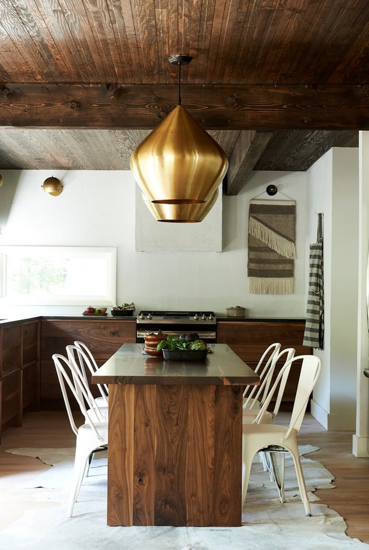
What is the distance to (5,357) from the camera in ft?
16.1

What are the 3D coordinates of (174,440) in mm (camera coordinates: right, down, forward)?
(-52, 845, 3066)

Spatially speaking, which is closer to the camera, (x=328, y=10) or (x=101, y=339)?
(x=328, y=10)

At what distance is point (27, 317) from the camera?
5848 millimetres

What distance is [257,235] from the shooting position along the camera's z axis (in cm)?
665

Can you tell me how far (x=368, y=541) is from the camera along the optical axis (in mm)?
2904

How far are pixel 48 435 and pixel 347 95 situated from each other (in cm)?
351

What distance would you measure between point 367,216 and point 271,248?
86.6 inches

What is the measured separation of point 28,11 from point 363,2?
1559 millimetres

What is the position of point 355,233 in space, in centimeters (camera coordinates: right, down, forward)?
(154, -37, 542)

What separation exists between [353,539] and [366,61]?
8.54 ft

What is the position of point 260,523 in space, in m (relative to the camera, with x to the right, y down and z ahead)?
(0.39, 1.29, 3.12)

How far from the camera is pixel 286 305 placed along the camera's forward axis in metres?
6.66

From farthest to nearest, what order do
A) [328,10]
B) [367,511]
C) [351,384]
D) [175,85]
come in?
[351,384] → [175,85] → [367,511] → [328,10]

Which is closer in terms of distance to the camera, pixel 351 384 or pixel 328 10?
pixel 328 10

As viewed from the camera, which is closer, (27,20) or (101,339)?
(27,20)

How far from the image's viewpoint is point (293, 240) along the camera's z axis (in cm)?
664

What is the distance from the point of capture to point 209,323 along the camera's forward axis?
6031 mm

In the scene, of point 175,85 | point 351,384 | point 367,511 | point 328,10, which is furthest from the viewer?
point 351,384

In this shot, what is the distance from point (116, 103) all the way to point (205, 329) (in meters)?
2.78

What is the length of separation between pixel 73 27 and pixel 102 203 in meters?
3.66

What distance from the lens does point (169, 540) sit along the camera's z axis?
2.87 metres

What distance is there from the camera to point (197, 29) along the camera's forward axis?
3.03m
